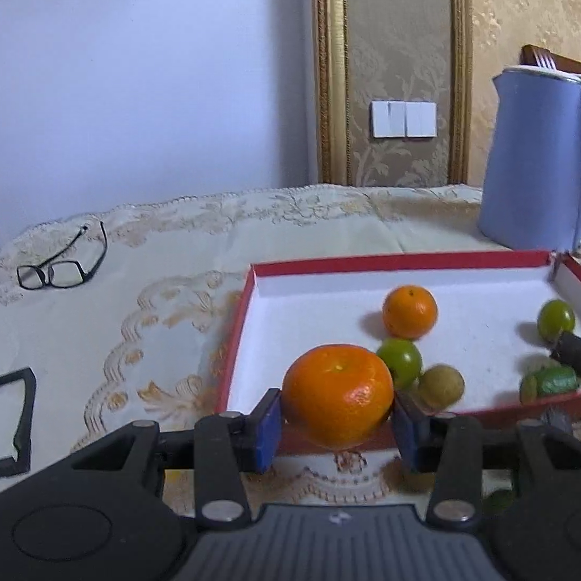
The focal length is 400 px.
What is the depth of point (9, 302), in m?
0.366
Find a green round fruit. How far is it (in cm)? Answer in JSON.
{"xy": [398, 354], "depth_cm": 24.5}
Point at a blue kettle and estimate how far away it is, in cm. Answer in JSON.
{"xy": [540, 201], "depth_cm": 41.7}
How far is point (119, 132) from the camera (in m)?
0.771
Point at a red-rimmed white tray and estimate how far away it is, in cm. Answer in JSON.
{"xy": [295, 306], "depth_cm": 34.9}
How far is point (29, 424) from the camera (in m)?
0.217
